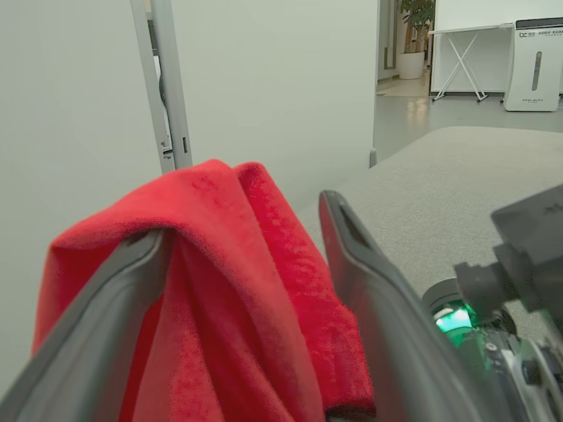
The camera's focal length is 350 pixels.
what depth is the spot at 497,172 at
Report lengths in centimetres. 80.4 centimetres
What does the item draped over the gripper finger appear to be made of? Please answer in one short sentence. It appears to be made of a soft, plush fabric.
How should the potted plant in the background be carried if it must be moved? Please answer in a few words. Upright, holding the pot.
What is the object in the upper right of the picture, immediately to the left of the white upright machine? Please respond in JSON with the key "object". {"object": "white folding table"}
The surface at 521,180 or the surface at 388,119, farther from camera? the surface at 388,119
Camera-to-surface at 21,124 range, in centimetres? 48.9 centimetres
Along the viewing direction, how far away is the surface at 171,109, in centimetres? 70.7 centimetres
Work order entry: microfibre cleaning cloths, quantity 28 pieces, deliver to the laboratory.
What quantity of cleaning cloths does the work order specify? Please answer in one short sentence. The work order specifies 28 pieces.
